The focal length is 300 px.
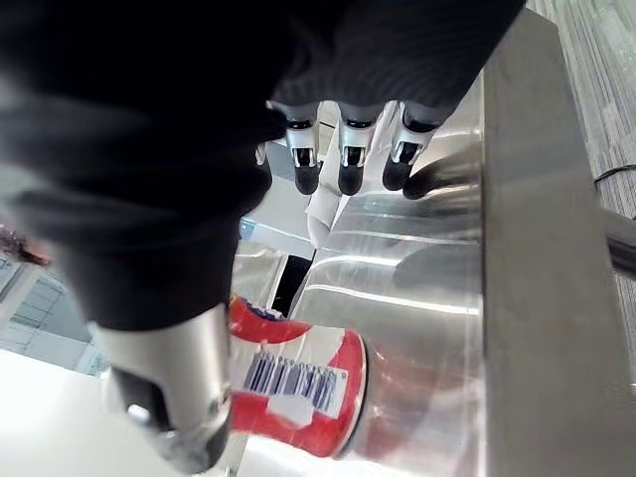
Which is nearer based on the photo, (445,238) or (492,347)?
(492,347)

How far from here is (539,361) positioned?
89 mm

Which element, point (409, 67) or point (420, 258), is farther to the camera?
point (420, 258)

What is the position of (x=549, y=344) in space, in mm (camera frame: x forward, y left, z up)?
(92, -73, -29)

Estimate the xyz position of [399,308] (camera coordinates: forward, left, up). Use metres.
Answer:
(0.117, -0.035, -0.023)

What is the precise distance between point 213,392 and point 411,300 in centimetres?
7.8

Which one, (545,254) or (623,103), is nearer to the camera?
(545,254)

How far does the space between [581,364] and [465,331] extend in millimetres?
36

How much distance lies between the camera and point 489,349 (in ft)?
0.29

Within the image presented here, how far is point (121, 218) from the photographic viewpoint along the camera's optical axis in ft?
0.15

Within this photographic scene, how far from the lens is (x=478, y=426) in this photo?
81 millimetres

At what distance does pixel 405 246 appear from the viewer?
13.3 cm

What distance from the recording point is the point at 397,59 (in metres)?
0.07

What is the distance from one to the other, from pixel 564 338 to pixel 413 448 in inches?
2.30

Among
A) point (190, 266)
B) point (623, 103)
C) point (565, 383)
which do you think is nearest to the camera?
point (190, 266)

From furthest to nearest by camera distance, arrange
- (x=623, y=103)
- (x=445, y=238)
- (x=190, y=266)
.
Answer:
(x=623, y=103) > (x=445, y=238) > (x=190, y=266)

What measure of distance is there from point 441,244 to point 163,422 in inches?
4.20

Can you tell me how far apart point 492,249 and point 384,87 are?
2.59 inches

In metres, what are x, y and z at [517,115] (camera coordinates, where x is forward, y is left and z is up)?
(0.131, -0.091, 0.059)

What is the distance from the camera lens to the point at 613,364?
92mm

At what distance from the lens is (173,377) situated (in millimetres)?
63

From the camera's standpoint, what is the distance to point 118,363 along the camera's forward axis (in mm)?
61

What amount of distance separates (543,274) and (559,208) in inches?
1.23
